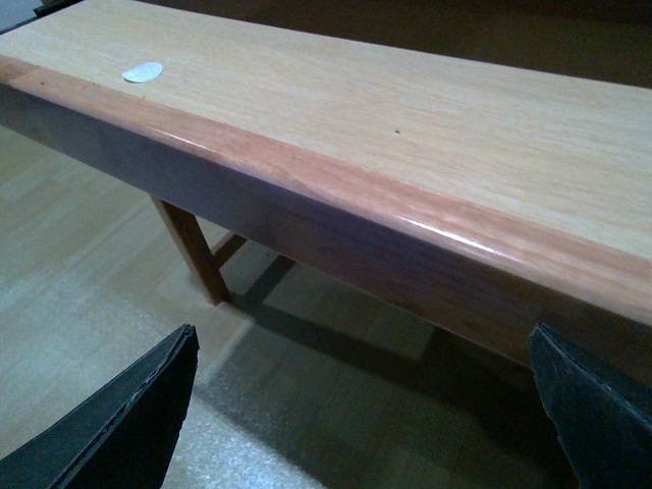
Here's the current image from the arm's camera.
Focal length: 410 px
### Give the distance from the end effector fingertips to the small white disc seen at (144, 71). Use millimeters.
232 millimetres from the fingertips.

